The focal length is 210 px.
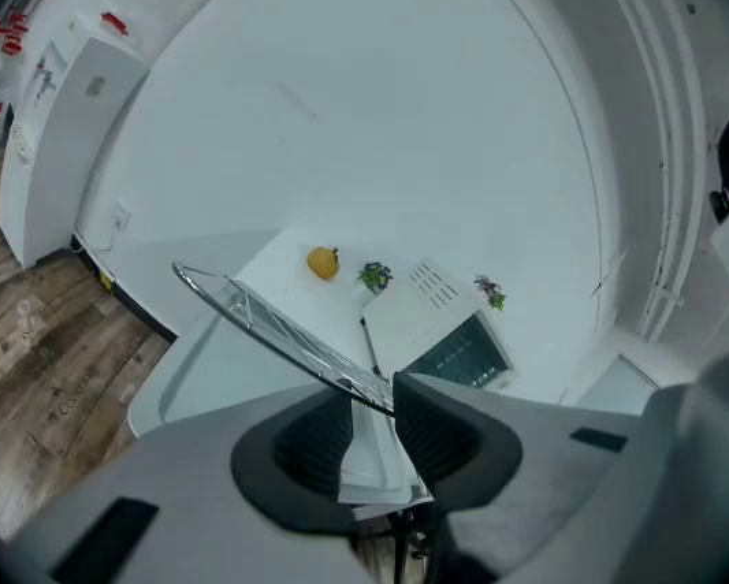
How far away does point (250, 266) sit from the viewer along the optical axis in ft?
1.13

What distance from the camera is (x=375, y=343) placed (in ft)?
1.57

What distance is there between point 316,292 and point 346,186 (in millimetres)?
337

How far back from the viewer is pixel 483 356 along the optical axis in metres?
0.60

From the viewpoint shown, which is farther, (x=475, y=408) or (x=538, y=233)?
(x=538, y=233)

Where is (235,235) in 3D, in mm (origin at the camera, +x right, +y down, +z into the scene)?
(-414, -175, 592)

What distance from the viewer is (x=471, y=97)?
48.5 centimetres

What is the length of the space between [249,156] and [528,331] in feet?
5.49

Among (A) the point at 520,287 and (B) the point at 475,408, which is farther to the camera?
(A) the point at 520,287

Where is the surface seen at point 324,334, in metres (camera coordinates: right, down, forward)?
(-0.078, 0.084, 0.400)

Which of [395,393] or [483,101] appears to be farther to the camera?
[483,101]

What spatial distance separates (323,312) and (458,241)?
22.90 inches

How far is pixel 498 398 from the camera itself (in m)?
0.07

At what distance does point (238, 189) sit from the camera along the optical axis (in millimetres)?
530

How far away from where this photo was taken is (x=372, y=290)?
689mm

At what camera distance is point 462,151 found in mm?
576

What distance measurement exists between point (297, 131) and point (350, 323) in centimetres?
56.8
